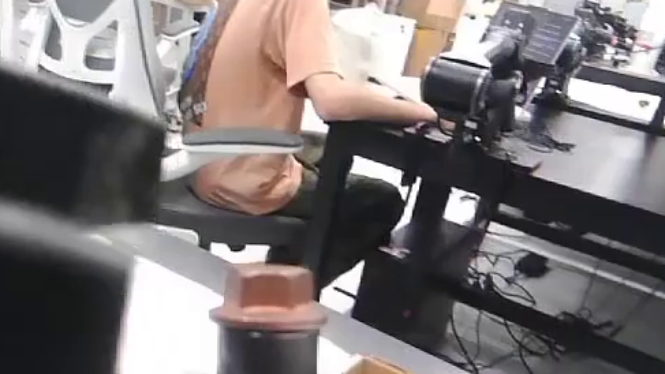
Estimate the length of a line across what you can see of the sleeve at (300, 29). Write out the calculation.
Real size ≈ 12.4 cm
Edges: (277, 34), (332, 24)
Size in pixels = √((332 - 277)² + (34 - 24)²) = 56 px
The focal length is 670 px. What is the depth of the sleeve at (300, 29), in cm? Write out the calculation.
Distance = focal length × real size / size in pixels = 670 × 12.4 / 56 = 148.4 cm
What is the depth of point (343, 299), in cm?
186.8
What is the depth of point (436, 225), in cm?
192.7
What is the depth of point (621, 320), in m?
2.17
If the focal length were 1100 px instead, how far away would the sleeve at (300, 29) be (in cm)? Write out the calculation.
Distance = focal length × real size / size in pixels = 1100 × 12.4 / 56 = 243.6 cm
